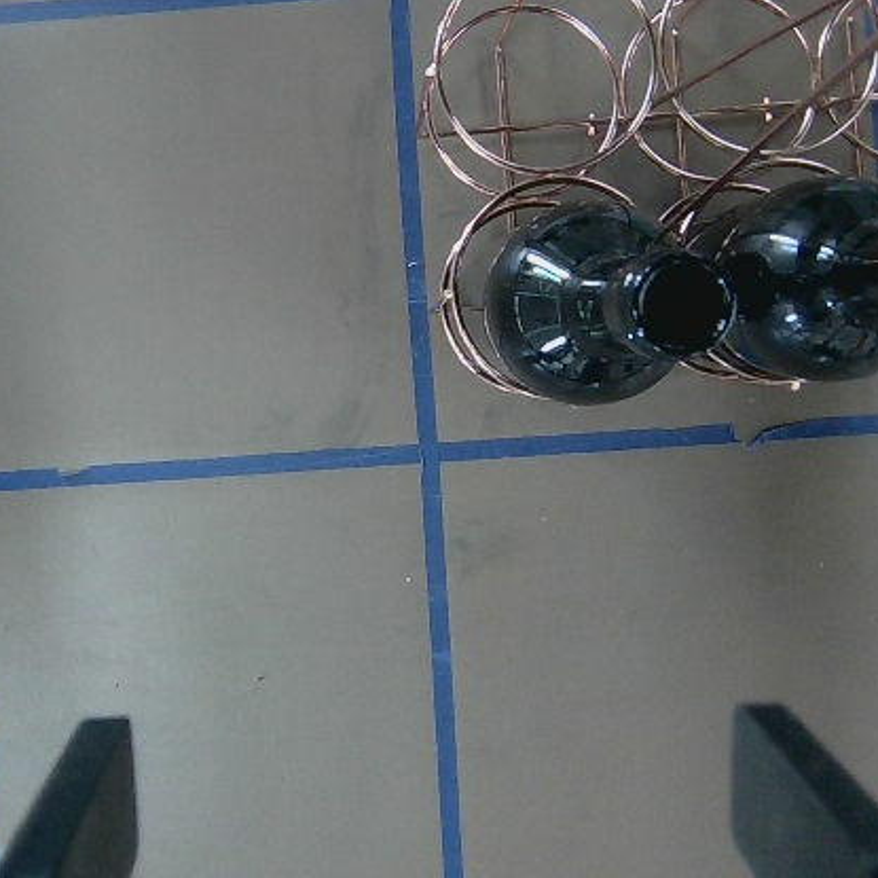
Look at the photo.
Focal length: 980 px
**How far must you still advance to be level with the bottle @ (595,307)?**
0.130 m

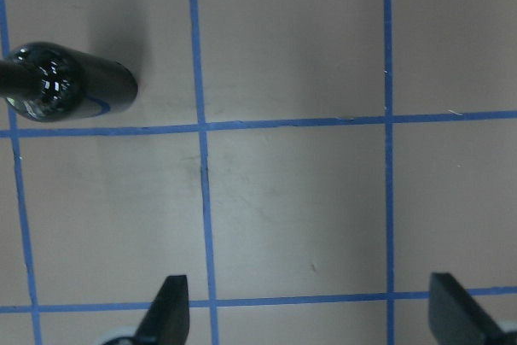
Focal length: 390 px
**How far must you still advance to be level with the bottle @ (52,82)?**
0.186 m

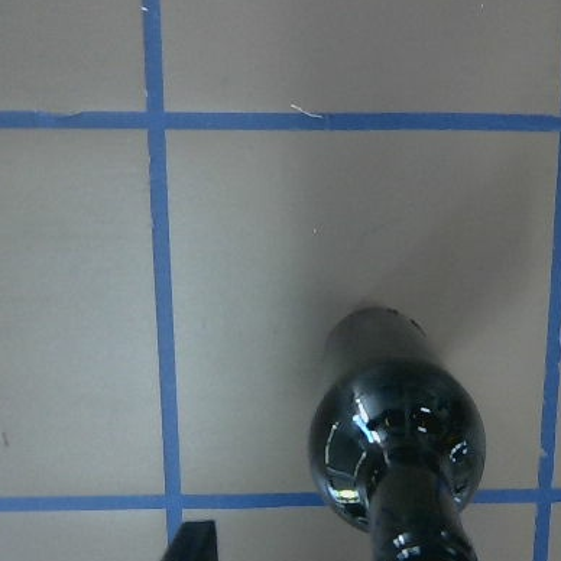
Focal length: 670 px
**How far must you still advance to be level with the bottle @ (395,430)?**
0.091 m

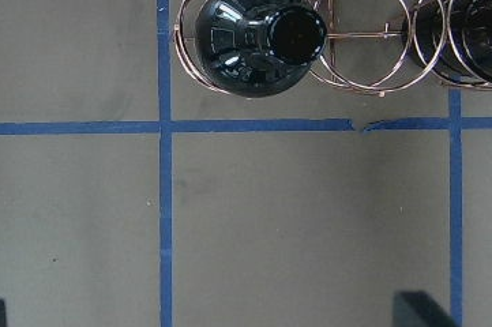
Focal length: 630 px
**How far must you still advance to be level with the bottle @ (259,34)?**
0.125 m

